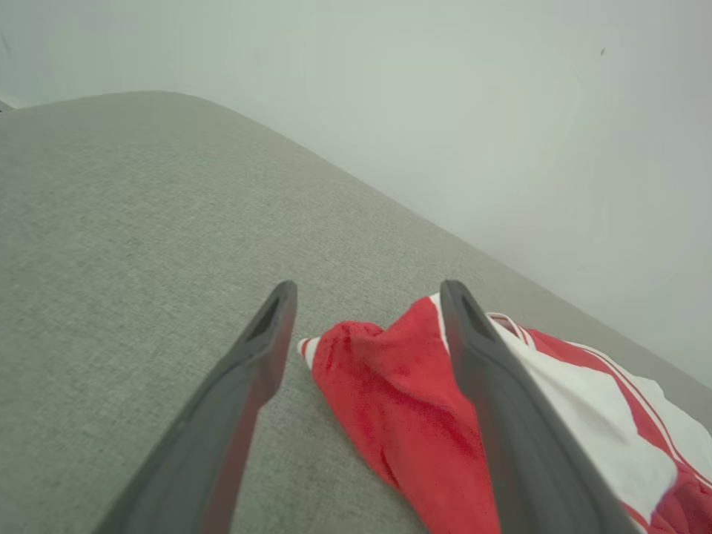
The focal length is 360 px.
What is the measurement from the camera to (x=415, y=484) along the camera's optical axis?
0.486 ft

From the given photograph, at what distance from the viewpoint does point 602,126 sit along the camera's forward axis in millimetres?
467

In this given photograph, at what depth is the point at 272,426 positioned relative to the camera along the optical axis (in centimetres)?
15.9

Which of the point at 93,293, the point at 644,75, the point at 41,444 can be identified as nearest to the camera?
the point at 41,444

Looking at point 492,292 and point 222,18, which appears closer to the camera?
point 492,292

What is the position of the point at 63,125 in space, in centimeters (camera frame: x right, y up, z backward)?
(-21.8, 10.6, -26.7)

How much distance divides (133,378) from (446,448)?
0.139 meters

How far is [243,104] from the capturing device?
0.577 meters

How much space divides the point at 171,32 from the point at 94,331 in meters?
0.576

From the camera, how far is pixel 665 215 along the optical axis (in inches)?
19.45

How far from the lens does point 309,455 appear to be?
0.513 feet

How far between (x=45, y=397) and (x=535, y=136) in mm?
567

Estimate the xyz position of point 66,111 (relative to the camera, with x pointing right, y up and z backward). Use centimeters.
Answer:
(-23.1, 12.4, -28.5)

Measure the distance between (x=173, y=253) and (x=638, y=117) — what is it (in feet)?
1.850

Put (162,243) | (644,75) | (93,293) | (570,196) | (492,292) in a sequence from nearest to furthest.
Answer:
(93,293) → (162,243) → (492,292) → (644,75) → (570,196)

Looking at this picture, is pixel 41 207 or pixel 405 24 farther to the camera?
pixel 405 24

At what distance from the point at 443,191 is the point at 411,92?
151mm

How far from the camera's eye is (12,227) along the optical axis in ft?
0.598

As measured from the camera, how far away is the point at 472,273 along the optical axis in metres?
0.346

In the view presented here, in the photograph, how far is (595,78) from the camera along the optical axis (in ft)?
1.461

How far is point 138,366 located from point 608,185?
591 mm

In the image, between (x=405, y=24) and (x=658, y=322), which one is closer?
(x=405, y=24)

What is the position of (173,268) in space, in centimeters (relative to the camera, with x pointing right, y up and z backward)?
(-10.1, -0.1, -20.0)
